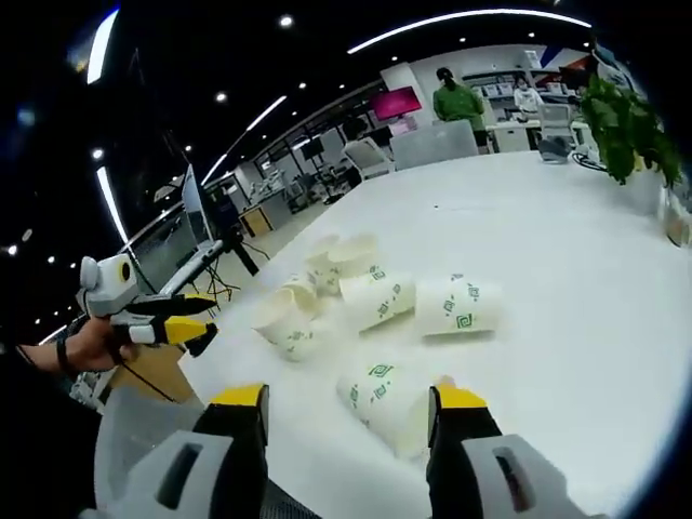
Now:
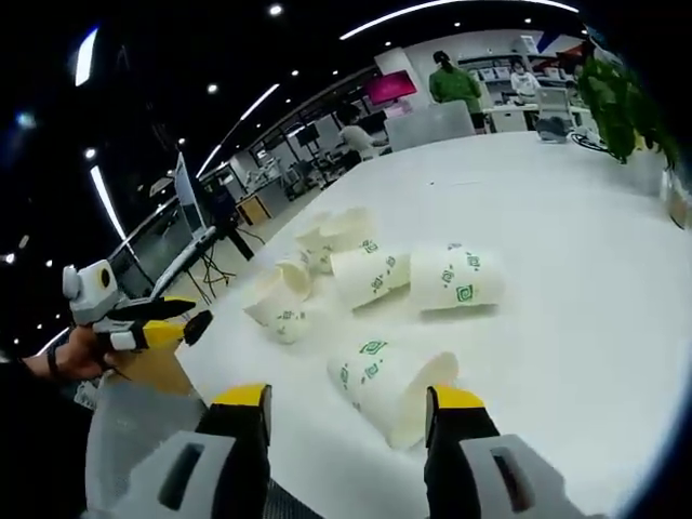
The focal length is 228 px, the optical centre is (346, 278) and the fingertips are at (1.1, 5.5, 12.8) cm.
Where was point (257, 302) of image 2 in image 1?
[269, 323]
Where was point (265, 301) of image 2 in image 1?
[276, 322]
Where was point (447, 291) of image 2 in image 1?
[448, 319]
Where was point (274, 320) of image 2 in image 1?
[283, 340]
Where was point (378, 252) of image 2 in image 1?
[385, 279]
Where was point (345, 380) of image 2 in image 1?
[355, 399]
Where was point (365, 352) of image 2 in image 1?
[374, 375]
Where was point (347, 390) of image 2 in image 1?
[357, 409]
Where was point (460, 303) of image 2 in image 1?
[460, 329]
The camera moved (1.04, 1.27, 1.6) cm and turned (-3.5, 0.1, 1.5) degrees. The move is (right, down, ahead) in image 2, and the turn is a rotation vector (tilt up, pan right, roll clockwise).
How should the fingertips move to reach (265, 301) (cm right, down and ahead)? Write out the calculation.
Same point in image 1: (276, 322)
Lens distortion: too large to triangulate
Depth by eye ≈ 24.0 cm
Right of the camera ≈ -9.0 cm
Down from the camera ≈ 2.5 cm
From the fingertips = (right, down, depth) − fingertips = (-9.0, 2.5, 24.0) − (1.1, 5.5, 12.8) = (-10.1, -3.0, 11.2) cm
Is that point where the fingertips would close? no
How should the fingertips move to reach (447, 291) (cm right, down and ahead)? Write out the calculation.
Same point in image 1: (448, 319)
Lens distortion: too large to triangulate
Depth by eye ≈ 18.6 cm
Right of the camera ≈ 8.8 cm
Down from the camera ≈ 1.2 cm
From the fingertips = (right, down, depth) − fingertips = (8.8, 1.2, 18.6) − (1.1, 5.5, 12.8) = (7.7, -4.3, 5.8) cm
Is that point where the fingertips would close? no
